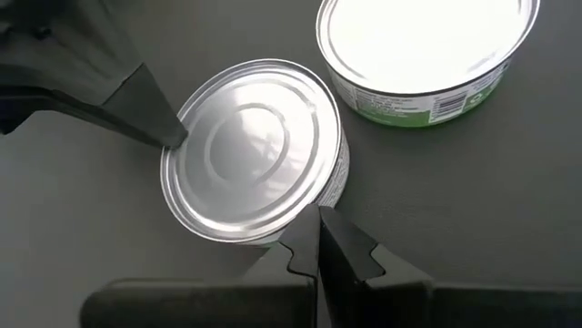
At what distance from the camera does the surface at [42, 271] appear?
200 millimetres
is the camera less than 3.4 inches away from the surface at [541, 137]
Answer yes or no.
No
